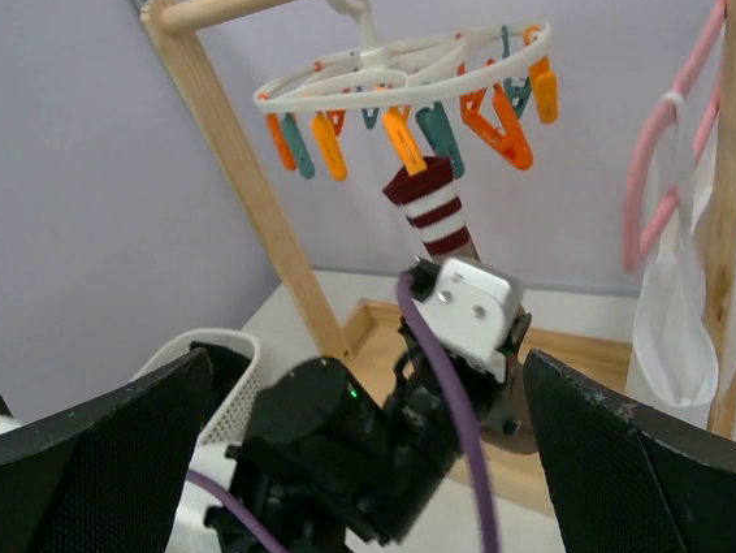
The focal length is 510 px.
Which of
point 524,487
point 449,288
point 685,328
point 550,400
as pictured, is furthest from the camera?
point 524,487

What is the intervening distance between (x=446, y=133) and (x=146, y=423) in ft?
1.062

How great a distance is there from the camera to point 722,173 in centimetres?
32.6

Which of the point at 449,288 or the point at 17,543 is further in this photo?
the point at 449,288

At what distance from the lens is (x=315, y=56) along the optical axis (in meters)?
0.832

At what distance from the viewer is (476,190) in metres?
0.840

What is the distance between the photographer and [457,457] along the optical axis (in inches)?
12.40

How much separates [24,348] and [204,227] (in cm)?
39.5

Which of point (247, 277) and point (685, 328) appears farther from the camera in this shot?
point (247, 277)

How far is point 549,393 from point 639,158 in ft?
0.434

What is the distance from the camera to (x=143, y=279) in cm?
95.8

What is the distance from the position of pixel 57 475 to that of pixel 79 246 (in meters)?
0.900

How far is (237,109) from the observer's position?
38.97 inches

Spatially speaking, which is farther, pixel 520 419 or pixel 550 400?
pixel 520 419

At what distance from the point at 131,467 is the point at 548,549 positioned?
1.841ft

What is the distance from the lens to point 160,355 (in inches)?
36.52

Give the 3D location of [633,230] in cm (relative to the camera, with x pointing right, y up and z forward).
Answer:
(11.8, 2.0, 22.4)

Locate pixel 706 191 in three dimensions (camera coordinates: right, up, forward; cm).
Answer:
(22.8, 5.7, 33.6)

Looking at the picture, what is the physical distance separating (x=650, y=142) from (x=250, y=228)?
102.8 cm

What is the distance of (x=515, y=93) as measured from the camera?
390mm

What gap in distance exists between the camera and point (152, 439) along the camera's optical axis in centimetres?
11.0

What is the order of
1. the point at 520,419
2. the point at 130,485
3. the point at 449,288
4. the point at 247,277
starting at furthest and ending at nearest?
the point at 247,277 → the point at 520,419 → the point at 449,288 → the point at 130,485

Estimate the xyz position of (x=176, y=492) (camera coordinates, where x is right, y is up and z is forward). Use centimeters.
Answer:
(-4.7, -5.3, 12.4)
